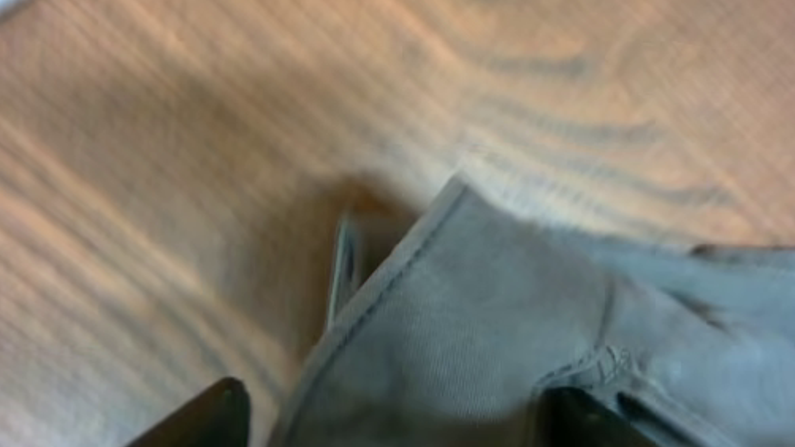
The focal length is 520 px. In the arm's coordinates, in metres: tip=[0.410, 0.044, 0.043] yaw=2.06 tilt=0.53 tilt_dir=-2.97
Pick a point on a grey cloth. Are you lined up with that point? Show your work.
Grey cloth: pixel (745, 341)
Spot straight below the gripper: (367, 353)
Gap right in the image ≈ 0.104 m
Gap up in the image ≈ 0.004 m
Image right, in the arm's axes = (cos(yaw), sin(yaw)) = (cos(2.06), sin(2.06)) = (-0.470, 0.883)
Image up, in the arm's axes = (-sin(yaw), cos(yaw)) = (-0.883, -0.470)
Move = gap right × image right + gap up × image up = 0.104 × (-0.470, 0.883) + 0.004 × (-0.883, -0.470) = (-0.052, 0.090) m
New position = tip + move = (0.410, 0.044) + (-0.052, 0.090) = (0.358, 0.134) m
Distance to move = √((-0.052)² + 0.090²) = 0.104 m
Lined up (within 0.02 m)? 0.104 ≥ 0.02, so no
